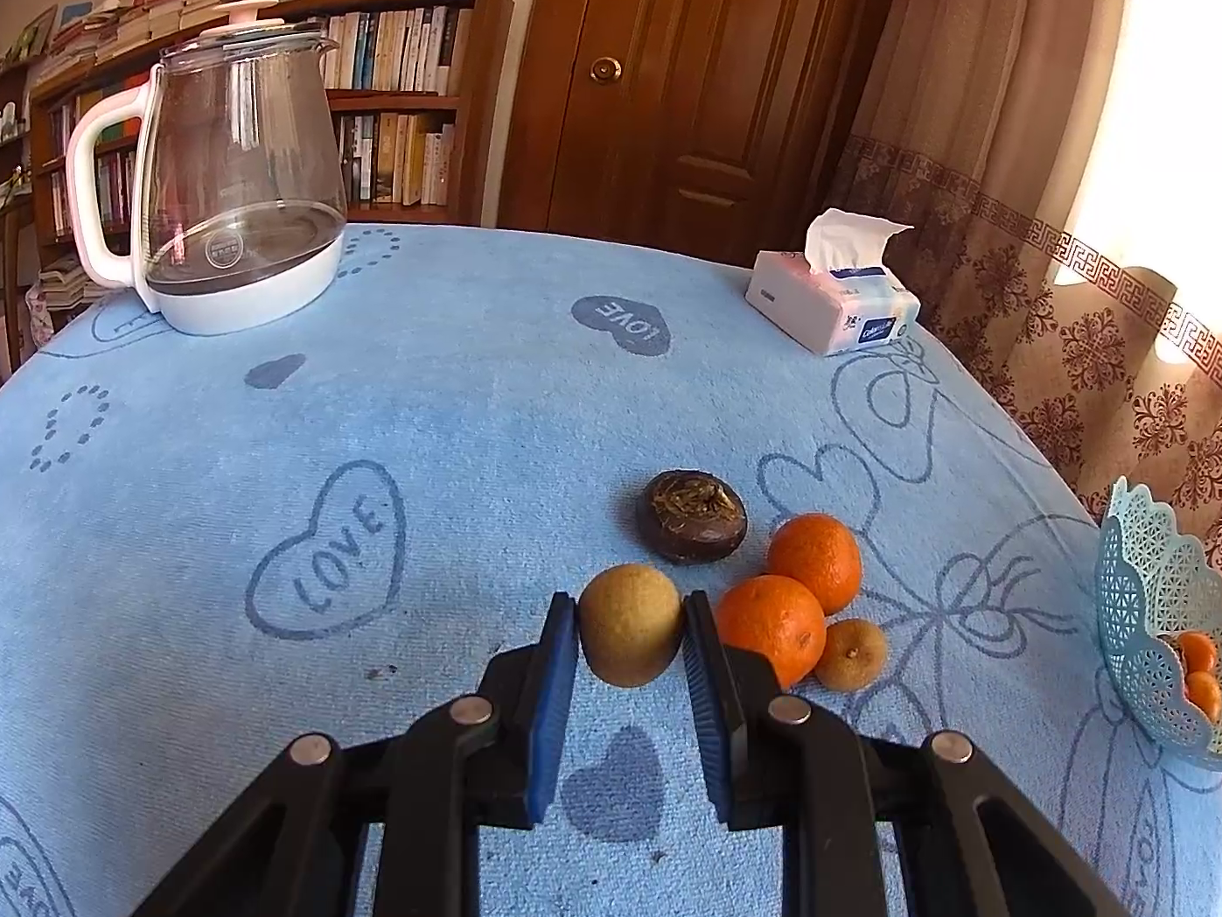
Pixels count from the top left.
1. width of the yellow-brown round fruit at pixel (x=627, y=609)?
2.2 cm
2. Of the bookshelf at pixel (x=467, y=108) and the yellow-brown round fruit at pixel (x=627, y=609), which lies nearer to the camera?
The yellow-brown round fruit
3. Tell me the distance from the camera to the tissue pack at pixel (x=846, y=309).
34.5 cm
